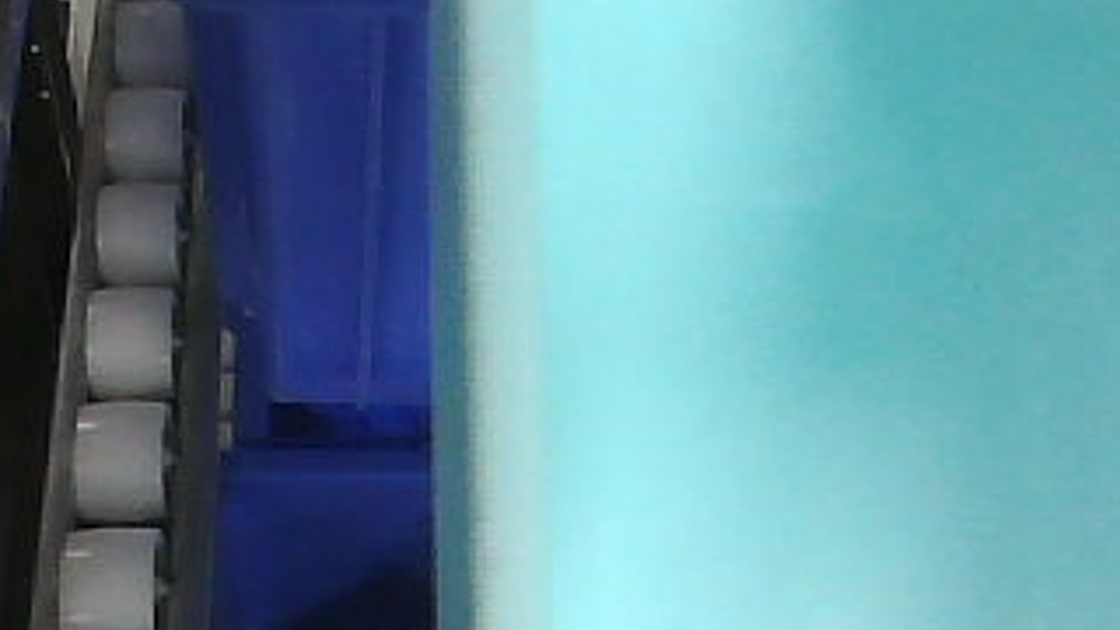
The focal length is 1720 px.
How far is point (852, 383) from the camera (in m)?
0.218
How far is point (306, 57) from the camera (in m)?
0.325
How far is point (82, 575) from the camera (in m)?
0.417
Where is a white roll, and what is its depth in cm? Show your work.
Pixel: (110, 565)
Edges: (61, 595), (155, 595)
Span in pixels = 155 - 61 = 94 px
Physical span: about 2.2 cm
Distance from the camera = focal length * physical span / span in pixels = 1720 * 2.2 / 94 = 40.3 cm
